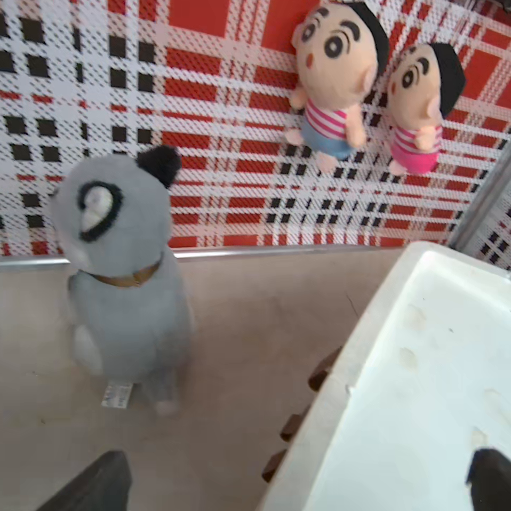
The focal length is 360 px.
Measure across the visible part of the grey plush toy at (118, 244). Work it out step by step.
Actual size ≈ 22.5 cm
Edges: (113, 155), (127, 383)
Size in the image = sqrt((127 - 113)^2 + (383 - 155)^2) = 228 px
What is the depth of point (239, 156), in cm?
57.8
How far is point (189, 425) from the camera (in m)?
0.404
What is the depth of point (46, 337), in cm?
43.1
